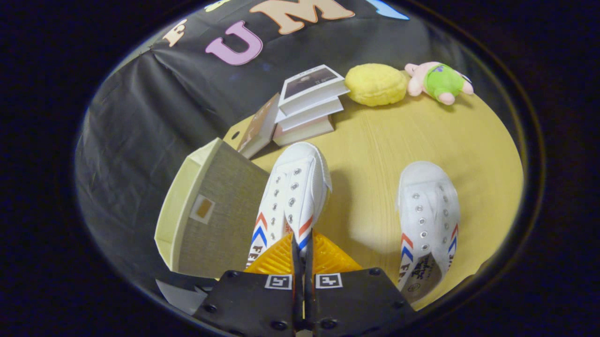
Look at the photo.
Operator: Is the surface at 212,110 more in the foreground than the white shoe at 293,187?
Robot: No.
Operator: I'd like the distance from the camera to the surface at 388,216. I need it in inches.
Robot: Approximately 7.8 inches.
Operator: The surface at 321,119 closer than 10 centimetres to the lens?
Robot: No.
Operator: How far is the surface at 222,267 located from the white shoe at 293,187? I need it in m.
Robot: Approximately 0.206 metres.
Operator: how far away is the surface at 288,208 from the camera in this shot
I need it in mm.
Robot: Approximately 142 millimetres.
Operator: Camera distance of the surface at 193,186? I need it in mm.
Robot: Approximately 180 millimetres.
